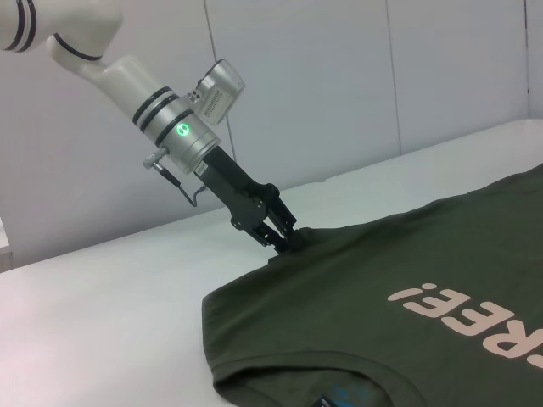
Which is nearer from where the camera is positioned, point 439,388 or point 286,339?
point 439,388

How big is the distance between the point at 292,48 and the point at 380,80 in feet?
0.70

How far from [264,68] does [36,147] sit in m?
0.41

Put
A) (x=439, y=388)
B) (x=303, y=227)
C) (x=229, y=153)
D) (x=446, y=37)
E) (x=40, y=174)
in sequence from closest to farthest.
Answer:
(x=439, y=388) < (x=303, y=227) < (x=40, y=174) < (x=229, y=153) < (x=446, y=37)

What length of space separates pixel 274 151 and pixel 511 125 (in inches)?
23.76

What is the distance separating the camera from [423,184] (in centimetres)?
85.4

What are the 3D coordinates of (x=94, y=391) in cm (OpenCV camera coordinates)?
(-14.6, 15.0, 41.8)

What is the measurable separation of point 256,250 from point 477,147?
23.91 inches

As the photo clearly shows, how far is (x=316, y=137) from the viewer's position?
1026 mm

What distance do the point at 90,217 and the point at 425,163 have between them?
624 mm

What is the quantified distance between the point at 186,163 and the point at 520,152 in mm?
657

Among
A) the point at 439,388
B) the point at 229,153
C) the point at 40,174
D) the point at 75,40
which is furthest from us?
the point at 229,153

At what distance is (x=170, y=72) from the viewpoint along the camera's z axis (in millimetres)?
880

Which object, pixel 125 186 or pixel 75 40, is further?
pixel 125 186

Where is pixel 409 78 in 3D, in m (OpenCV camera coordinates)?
(0.283, -0.271, 1.103)

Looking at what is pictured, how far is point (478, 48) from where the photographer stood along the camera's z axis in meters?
1.17

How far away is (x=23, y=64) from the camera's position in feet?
2.57

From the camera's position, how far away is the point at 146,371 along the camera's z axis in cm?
43.4

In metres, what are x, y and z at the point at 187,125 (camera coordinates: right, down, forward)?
(-0.100, -0.091, 0.584)

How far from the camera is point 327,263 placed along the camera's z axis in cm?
57.3

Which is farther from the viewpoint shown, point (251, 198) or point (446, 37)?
point (446, 37)

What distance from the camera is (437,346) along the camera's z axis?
1.280ft

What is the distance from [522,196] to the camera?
2.284ft
